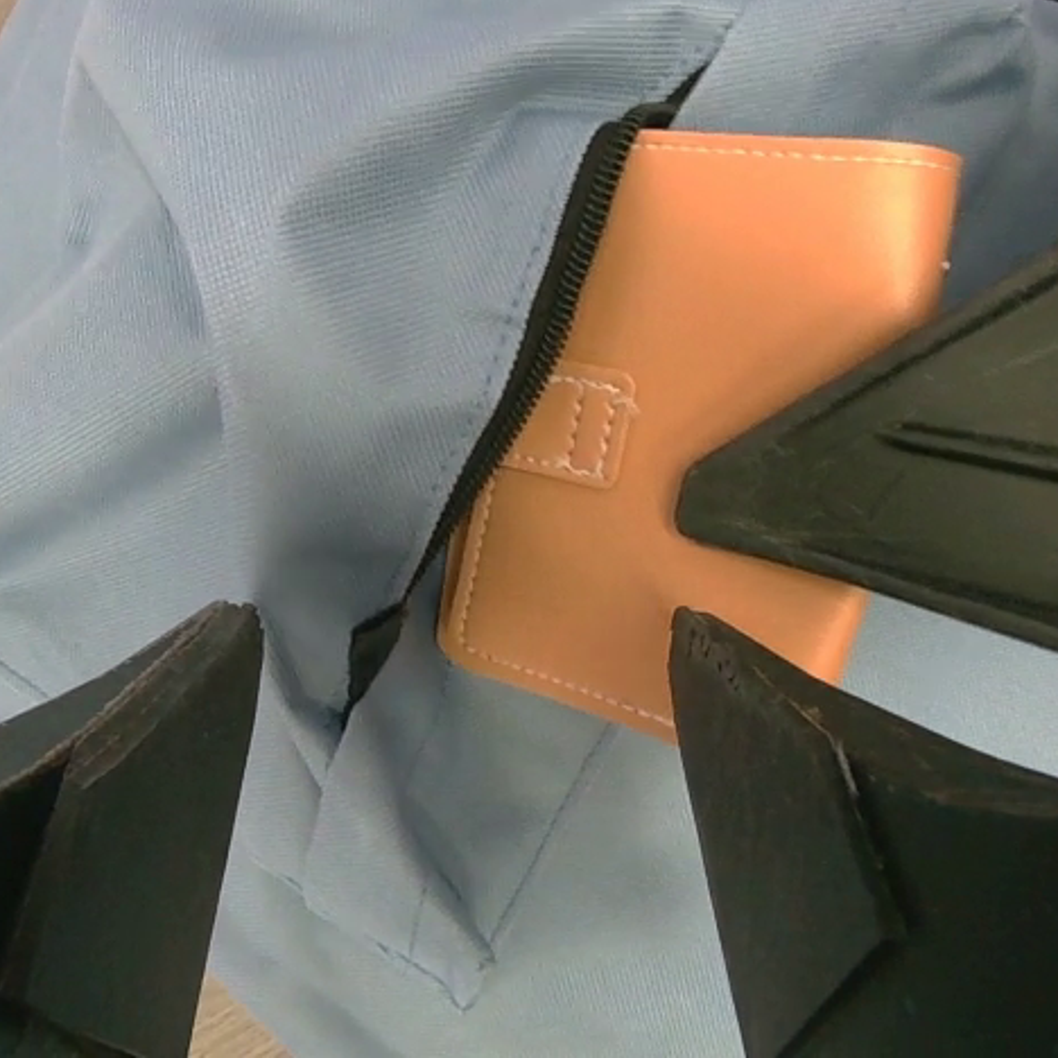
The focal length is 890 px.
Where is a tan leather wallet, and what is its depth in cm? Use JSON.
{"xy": [708, 426], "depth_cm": 14.9}
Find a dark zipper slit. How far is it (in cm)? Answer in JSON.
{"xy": [573, 270], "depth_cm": 15.5}
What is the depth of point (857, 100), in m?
0.160
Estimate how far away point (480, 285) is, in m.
0.156
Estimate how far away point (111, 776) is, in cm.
9.0
